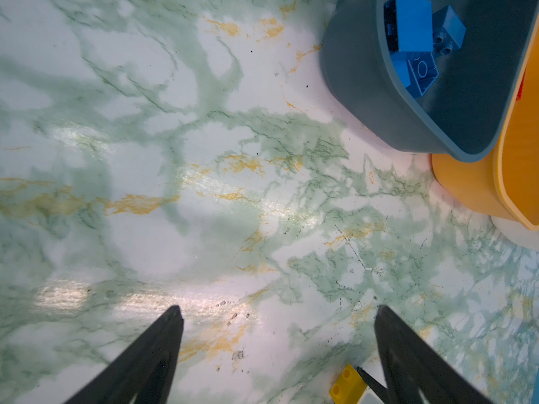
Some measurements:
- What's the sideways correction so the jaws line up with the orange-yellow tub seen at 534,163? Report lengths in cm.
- Roughly 32.7 cm to the right for the orange-yellow tub seen at 534,163.
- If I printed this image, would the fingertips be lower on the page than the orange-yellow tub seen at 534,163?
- Yes.
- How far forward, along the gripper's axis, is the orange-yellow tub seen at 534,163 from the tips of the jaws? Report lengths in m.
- 0.201 m.
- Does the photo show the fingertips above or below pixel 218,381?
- The fingertips appear above pixel 218,381 in the photo.
